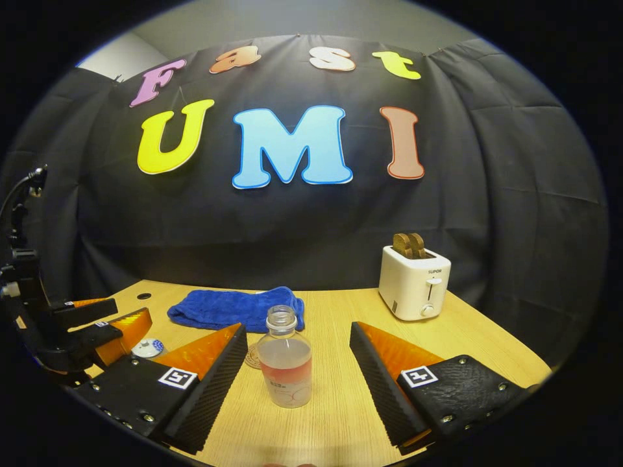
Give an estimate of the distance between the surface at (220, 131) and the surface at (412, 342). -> approximately 33.7 in
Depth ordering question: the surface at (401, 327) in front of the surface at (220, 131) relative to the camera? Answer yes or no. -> yes
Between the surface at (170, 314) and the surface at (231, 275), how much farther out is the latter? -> approximately 9.5 in
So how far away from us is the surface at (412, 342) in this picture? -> approximately 13.0 in
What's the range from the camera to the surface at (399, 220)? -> approximately 24.9 in
